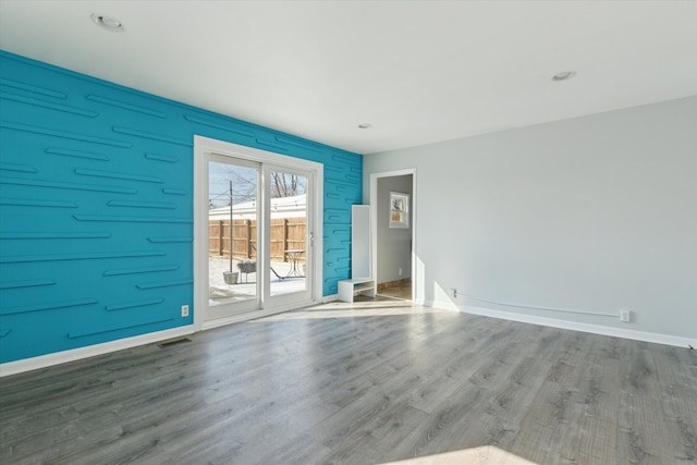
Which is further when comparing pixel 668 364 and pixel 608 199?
pixel 608 199

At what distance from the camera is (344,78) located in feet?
9.90

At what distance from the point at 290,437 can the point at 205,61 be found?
2.91m

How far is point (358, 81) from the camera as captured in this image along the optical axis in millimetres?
3059

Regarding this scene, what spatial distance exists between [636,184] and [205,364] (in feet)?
16.0

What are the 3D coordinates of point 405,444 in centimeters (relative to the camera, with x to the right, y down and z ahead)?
(33, 121, 184)

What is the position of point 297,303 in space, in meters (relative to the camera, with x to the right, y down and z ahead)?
(-0.79, 1.11, 5.07)

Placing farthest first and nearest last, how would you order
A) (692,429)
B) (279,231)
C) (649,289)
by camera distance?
(279,231)
(649,289)
(692,429)

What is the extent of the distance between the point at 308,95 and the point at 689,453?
386 centimetres

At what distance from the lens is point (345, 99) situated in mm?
3508

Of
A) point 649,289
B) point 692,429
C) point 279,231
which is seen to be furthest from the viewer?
point 279,231

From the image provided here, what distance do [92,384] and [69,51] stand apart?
2654 mm

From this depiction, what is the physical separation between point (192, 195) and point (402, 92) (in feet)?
8.48

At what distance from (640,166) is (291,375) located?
4.30 m

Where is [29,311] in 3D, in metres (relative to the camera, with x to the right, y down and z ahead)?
(-2.68, 0.67, 2.72)

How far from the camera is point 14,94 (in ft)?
8.71

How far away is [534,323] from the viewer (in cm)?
420

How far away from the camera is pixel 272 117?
13.3 ft

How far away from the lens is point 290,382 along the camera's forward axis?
2570 millimetres

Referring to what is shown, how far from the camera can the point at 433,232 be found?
5.20 m

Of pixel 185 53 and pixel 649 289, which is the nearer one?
pixel 185 53

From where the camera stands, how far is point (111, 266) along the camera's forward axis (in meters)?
3.13
